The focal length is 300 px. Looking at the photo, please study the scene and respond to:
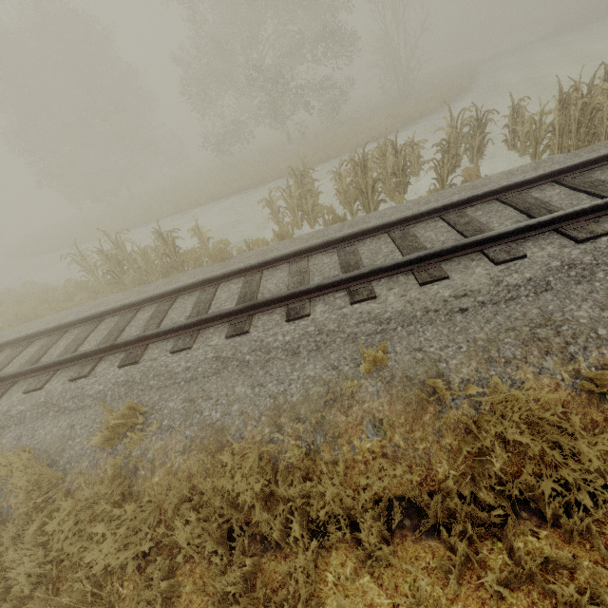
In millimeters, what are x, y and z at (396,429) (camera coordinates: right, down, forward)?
(944, 1283, 3100)

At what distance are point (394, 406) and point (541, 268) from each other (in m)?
2.58

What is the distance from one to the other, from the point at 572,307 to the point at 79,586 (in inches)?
228

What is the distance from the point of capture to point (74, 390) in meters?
5.00

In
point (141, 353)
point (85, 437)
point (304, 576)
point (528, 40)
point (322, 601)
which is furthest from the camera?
point (528, 40)

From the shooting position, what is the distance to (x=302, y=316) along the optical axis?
4.50 m

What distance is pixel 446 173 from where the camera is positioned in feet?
25.5

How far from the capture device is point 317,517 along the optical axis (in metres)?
2.89

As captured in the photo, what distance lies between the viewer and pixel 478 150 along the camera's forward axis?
9.59 meters

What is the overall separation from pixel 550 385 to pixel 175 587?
158 inches

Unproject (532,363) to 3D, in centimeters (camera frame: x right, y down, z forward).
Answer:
(228, 59, 303)

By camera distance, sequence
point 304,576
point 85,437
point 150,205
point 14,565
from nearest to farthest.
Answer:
1. point 304,576
2. point 14,565
3. point 85,437
4. point 150,205

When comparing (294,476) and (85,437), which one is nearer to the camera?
(294,476)

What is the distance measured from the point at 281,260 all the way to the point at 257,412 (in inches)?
133

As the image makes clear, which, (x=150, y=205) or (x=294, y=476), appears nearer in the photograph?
(x=294, y=476)

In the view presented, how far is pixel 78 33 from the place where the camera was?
23.8 metres

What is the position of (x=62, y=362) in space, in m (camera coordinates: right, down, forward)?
(-4.46, 1.08, 5.61)

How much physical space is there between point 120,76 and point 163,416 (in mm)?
32151

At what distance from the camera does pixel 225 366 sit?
4.38 m

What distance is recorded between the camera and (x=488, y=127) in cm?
1280

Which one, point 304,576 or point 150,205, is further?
point 150,205
